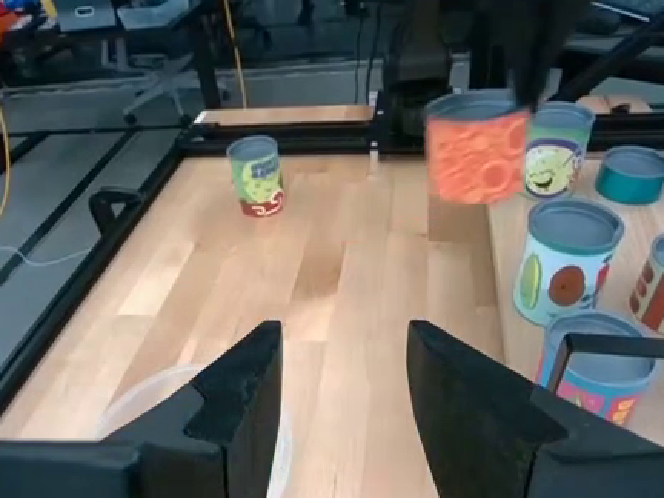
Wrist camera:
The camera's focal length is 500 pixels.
Estimate depth: pixel (x=383, y=497).
0.363 m.
Given pixel (x=22, y=458) and pixel (x=209, y=68), return the one closer to the camera.
Pixel (x=22, y=458).
Compute the depth of pixel (x=538, y=318) in camera coordinates.
0.414 m.
Please compute the straight-line distance between pixel (x=69, y=328) and pixel (x=209, y=68).
1.969 m.
Tell me which of pixel (x=23, y=171) and pixel (x=69, y=328) is more distant from the lens.
Pixel (x=23, y=171).
